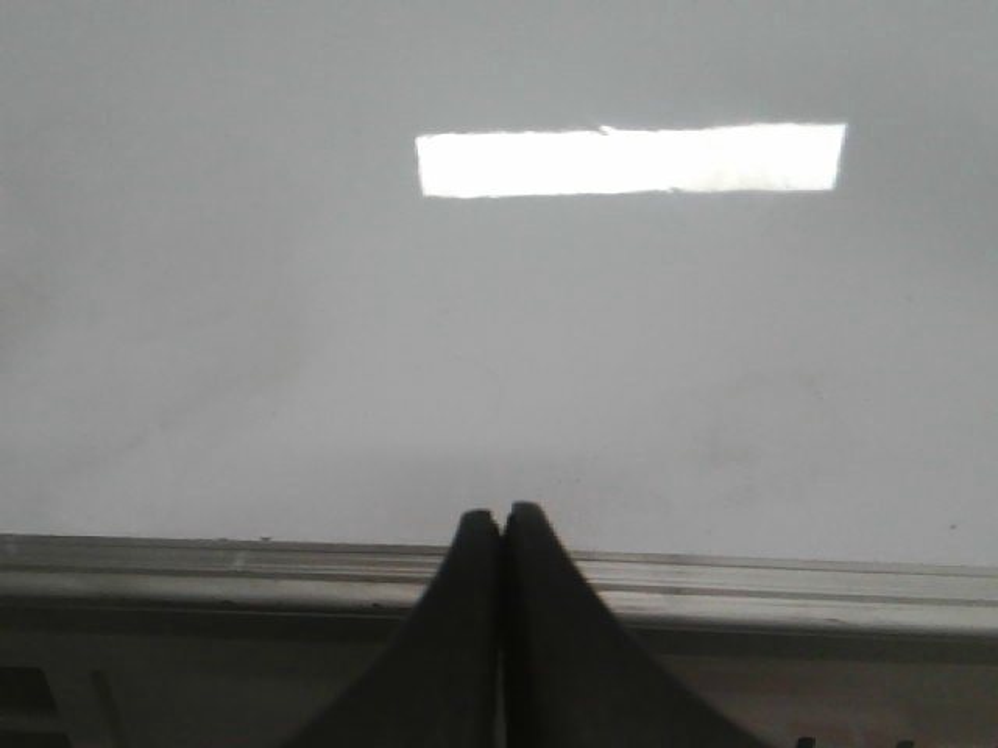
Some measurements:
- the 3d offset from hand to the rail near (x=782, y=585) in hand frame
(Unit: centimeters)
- 8.4 cm to the right, 7.4 cm down and 9.2 cm forward, relative to the hand.
